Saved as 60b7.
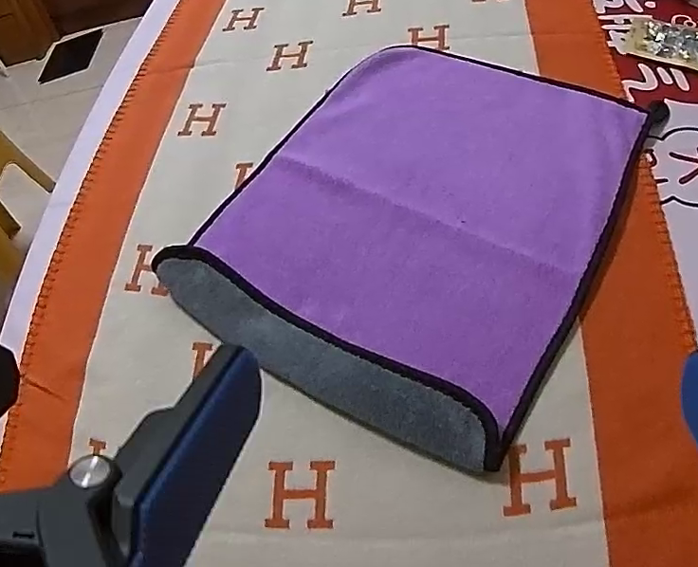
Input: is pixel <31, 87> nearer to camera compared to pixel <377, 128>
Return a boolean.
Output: False
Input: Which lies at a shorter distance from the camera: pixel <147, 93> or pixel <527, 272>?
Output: Pixel <527, 272>.
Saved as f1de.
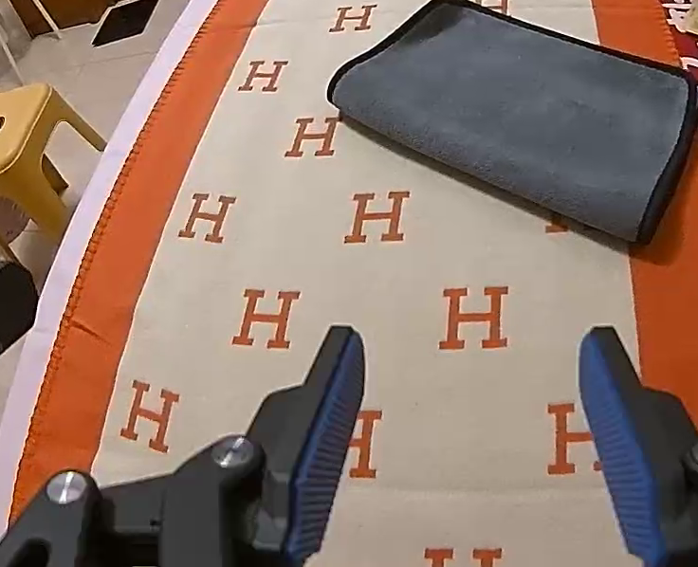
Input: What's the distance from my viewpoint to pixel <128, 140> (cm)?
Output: 56.2 centimetres.
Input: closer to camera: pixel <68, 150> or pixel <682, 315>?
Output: Pixel <682, 315>.
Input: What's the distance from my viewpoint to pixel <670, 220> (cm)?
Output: 37.6 centimetres.
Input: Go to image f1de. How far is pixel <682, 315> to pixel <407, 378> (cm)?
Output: 18.9 centimetres.
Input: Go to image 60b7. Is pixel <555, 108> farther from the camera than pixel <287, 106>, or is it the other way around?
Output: Pixel <287, 106>.
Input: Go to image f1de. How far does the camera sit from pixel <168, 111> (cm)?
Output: 56.8 centimetres.
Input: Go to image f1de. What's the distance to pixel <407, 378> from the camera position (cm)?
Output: 37.4 centimetres.
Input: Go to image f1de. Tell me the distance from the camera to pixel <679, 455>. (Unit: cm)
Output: 7.7 centimetres.
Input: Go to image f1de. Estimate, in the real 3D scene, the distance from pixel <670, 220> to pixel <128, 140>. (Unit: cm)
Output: 51.4 centimetres.
